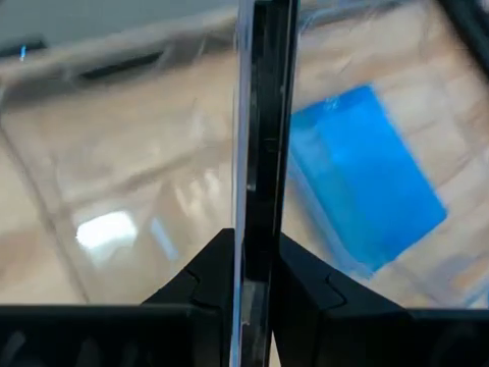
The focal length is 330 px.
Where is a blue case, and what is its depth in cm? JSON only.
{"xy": [374, 205], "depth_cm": 33.4}
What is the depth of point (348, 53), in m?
0.433
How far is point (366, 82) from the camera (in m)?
0.427
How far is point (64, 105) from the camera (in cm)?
30.3
